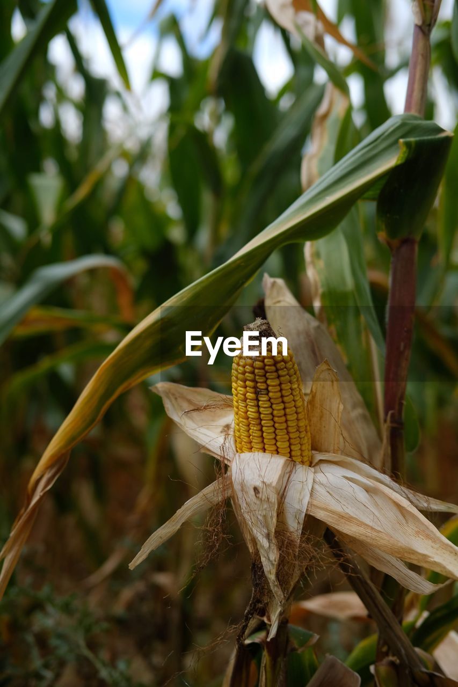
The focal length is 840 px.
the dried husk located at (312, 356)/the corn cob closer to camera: The corn cob.
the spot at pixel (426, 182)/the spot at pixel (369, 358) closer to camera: The spot at pixel (426, 182).
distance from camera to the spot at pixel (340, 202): 19.7 inches.
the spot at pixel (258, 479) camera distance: 18.2 inches.
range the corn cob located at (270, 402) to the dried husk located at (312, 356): 3.4 inches.
